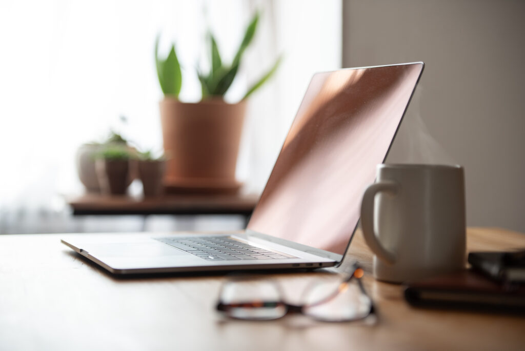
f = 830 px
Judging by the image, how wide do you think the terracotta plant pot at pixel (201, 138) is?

16.7 centimetres

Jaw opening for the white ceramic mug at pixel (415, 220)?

9.9 centimetres

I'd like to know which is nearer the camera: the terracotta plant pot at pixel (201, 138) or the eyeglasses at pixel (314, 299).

the eyeglasses

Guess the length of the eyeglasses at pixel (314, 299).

11.4 centimetres

